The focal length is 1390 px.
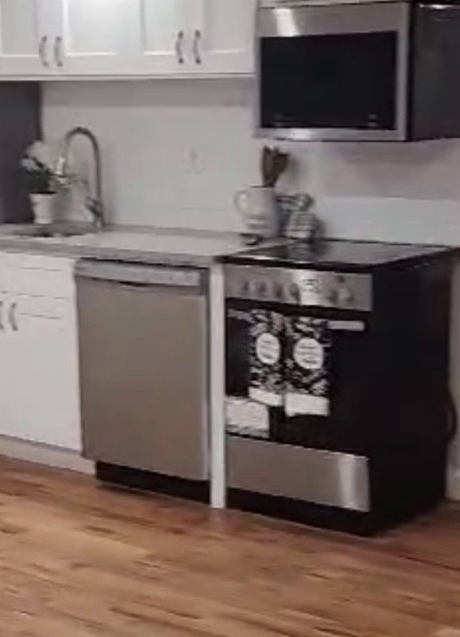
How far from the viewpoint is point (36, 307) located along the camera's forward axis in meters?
5.42

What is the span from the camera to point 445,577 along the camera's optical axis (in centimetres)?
428

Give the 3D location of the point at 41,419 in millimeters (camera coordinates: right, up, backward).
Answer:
(-754, -405, -5511)

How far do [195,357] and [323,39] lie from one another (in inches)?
46.2

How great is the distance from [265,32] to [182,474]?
1591mm

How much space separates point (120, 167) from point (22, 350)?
3.11 ft

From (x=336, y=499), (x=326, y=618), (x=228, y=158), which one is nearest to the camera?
(x=326, y=618)

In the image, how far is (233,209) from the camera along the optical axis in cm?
558

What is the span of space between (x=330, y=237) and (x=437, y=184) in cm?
49

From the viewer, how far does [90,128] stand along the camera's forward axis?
5998mm

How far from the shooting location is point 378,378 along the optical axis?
455 centimetres

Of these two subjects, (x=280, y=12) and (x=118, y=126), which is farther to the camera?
(x=118, y=126)

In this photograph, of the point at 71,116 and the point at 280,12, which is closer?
the point at 280,12

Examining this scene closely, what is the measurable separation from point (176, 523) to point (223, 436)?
1.18 ft

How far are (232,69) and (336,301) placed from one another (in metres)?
1.06

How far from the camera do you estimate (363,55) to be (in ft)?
15.2

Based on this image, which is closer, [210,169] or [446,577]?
[446,577]

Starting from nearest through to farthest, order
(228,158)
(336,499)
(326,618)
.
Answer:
(326,618)
(336,499)
(228,158)

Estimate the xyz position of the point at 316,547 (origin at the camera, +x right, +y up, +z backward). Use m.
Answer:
(0.29, -0.76, -4.57)

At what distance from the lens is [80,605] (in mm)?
4055

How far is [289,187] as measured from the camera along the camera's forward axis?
17.5 ft

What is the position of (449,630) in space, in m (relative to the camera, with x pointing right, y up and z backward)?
(0.62, -0.87, -3.86)

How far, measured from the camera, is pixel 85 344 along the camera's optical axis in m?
5.25
